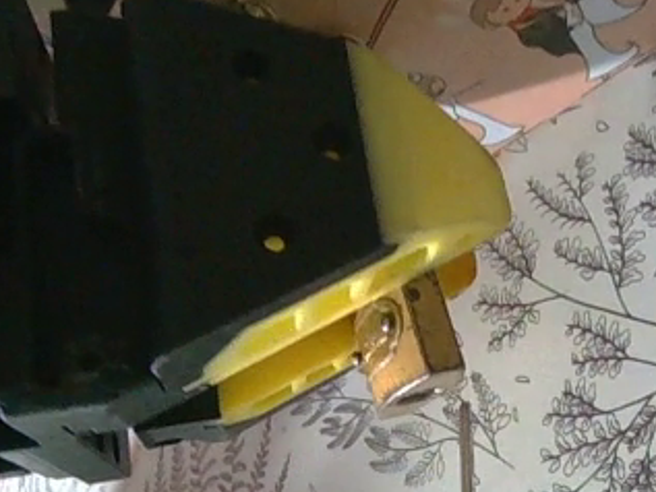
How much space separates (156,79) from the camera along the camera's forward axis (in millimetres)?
126

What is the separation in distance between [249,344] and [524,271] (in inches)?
3.40

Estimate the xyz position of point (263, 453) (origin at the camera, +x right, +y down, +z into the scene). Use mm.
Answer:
(-22, 73, 283)

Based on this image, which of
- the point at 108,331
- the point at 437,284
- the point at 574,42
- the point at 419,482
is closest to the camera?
the point at 108,331

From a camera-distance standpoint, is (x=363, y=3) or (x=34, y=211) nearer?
(x=34, y=211)

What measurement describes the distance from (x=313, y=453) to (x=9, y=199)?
0.511 feet

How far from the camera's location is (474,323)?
20.1 cm

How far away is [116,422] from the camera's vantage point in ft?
0.417

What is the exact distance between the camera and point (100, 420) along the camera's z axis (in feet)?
0.406

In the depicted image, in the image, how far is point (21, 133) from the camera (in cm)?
12.5

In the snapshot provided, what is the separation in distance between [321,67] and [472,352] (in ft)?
0.311

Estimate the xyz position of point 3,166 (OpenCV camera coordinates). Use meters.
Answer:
(-0.045, -0.011, 0.123)

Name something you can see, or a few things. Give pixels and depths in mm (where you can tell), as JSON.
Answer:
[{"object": "key", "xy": [470, 488]}, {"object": "tiny brass-and-silver padlock", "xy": [408, 344], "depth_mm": 138}]

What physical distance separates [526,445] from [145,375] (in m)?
0.092

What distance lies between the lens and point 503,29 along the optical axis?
0.161 meters

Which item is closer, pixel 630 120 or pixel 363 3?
pixel 363 3

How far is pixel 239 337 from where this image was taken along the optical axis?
12.1 centimetres

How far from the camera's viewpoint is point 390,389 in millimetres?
142
